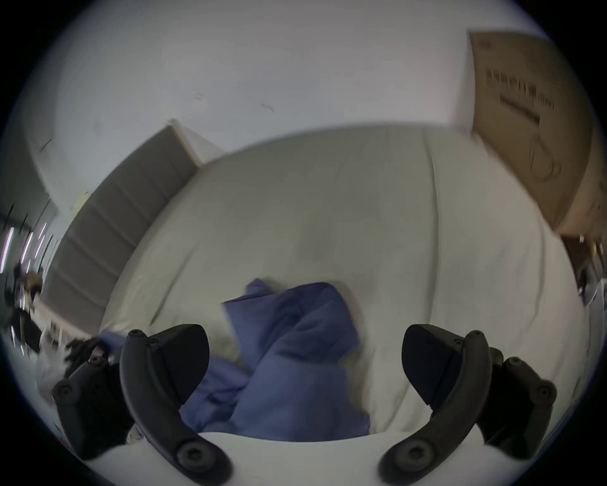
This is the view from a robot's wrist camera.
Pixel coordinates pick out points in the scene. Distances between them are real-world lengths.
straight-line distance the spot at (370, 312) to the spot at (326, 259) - 10.0cm
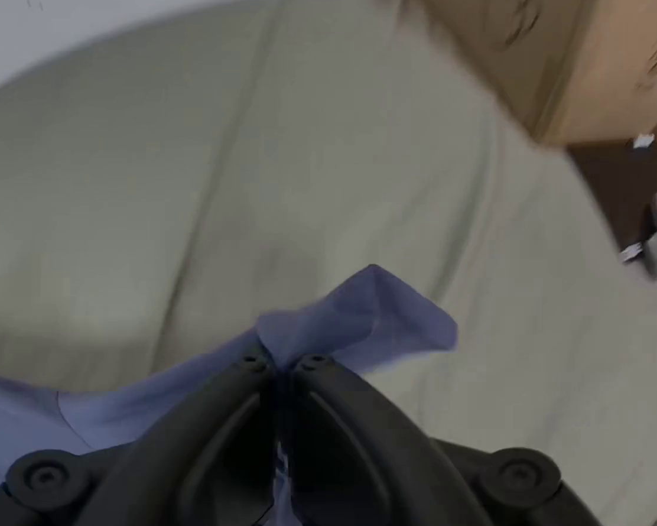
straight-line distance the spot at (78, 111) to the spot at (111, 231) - 32.0cm
